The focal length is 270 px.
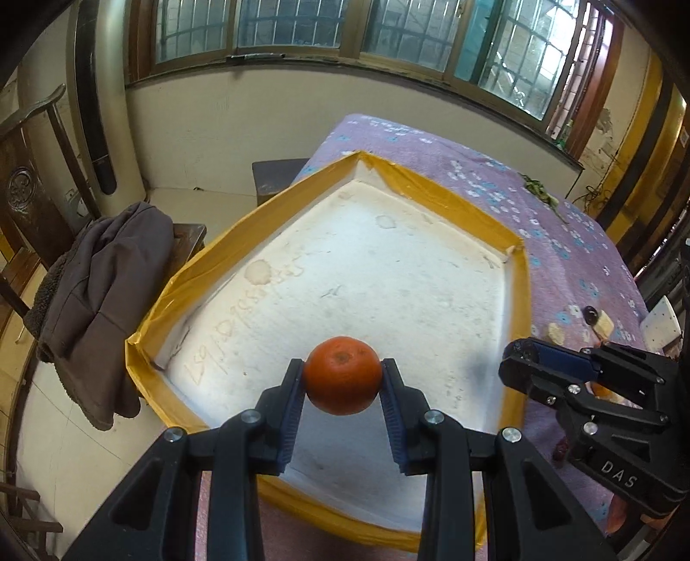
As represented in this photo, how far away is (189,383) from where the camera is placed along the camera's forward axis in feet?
0.456

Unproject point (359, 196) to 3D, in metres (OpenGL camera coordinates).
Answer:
(0.021, 0.115, -0.288)

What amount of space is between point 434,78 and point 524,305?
4.229ft

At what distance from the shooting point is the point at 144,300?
41.9 centimetres

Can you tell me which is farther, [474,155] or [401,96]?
[401,96]

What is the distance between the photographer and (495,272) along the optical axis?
0.868ft

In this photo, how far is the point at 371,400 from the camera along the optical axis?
108mm

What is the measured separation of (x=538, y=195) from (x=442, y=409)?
0.605 m

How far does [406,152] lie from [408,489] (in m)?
0.476

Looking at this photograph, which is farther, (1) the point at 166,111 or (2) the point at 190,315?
(1) the point at 166,111

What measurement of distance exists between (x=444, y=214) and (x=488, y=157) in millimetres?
450

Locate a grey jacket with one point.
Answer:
(95,302)

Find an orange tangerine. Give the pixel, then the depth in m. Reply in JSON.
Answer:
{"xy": [342, 376], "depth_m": 0.101}

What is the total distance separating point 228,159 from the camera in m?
1.278

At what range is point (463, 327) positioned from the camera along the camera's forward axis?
0.685 feet

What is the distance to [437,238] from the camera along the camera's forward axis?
10.73 inches

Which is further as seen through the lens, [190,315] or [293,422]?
[190,315]

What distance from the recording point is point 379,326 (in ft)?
0.633

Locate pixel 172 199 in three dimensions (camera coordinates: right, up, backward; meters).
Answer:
(-1.104, 0.643, -1.403)
